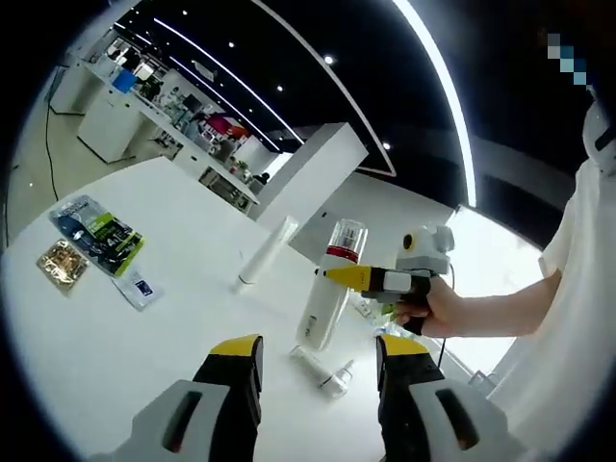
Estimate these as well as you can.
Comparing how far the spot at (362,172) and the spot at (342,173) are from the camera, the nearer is the spot at (342,173).
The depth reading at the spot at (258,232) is 1.01 meters.
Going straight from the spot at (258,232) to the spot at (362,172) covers 3.56 meters.
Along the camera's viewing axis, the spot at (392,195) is 3.28 meters out.
